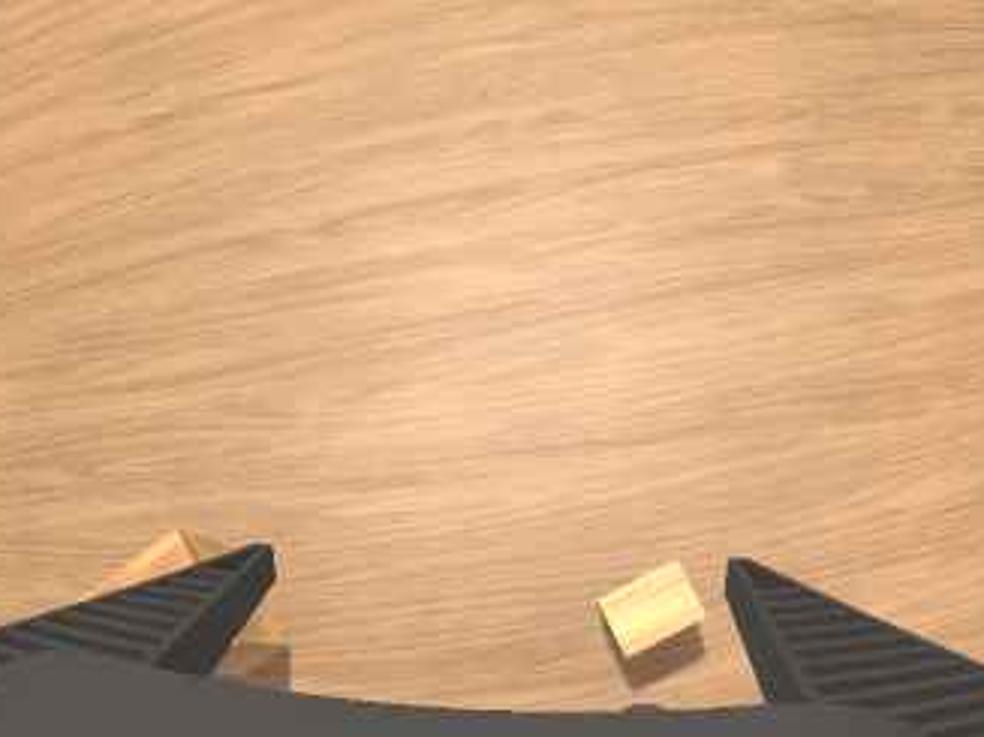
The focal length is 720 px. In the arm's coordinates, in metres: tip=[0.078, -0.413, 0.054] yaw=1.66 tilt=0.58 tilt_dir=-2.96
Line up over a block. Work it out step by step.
Block: pixel (651, 609)
Going straight down, the gripper lands at: (542, 607)
Offset right in the image ≈ 0.031 m
Offset up in the image ≈ -0.002 m
Image right, in the arm's axes = (cos(yaw), sin(yaw)) = (cos(1.66), sin(1.66)) = (-0.089, 0.996)
Image up, in the arm's axes = (-sin(yaw), cos(yaw)) = (-0.996, -0.089)
Move = offset right * image right + offset up * image up = 0.031 * (-0.089, 0.996) + (-0.002) * (-0.996, -0.089) = (-0.001, 0.031) m
Goal = tip + move = (0.078, -0.413) + (-0.001, 0.031) = (0.077, -0.382) m
Distance to move = sqrt((-0.001)^2 + 0.031^2) = 0.031 m
Lined up to begin with (within 0.02 m)? 0.031 >= 0.02, so no
